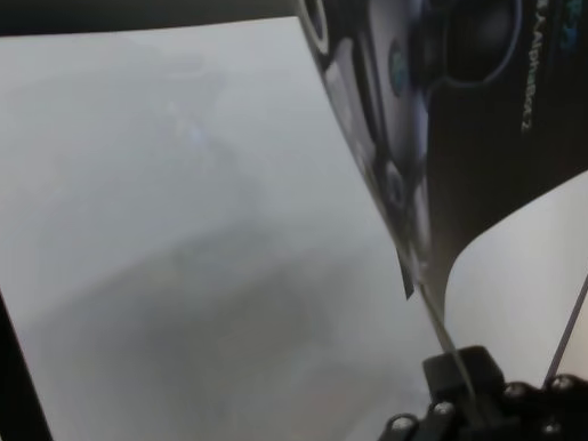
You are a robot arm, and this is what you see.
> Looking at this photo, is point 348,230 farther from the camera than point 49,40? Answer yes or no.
yes
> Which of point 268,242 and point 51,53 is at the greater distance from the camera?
point 268,242
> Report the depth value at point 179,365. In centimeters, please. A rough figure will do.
approx. 28cm
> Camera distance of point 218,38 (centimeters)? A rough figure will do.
approx. 31cm
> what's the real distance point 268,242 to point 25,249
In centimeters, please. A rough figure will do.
approx. 13cm
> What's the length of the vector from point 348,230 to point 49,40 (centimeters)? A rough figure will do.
approx. 21cm
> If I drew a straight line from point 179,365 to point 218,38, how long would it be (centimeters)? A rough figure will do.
approx. 14cm
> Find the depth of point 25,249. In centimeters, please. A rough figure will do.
approx. 22cm
